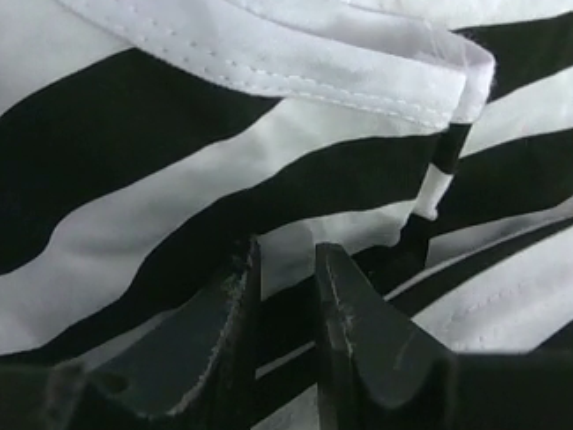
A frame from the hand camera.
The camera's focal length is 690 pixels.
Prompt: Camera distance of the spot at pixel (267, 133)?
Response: The spot at pixel (267, 133) sits about 0.125 metres away.

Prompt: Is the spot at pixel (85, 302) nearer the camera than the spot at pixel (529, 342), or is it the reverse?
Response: That would be the spot at pixel (85, 302).

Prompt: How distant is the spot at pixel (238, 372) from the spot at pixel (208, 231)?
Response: Roughly 0.057 metres.

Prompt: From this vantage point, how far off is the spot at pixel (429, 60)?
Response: Roughly 0.123 metres.

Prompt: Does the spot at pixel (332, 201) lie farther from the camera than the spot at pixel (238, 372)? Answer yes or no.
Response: yes

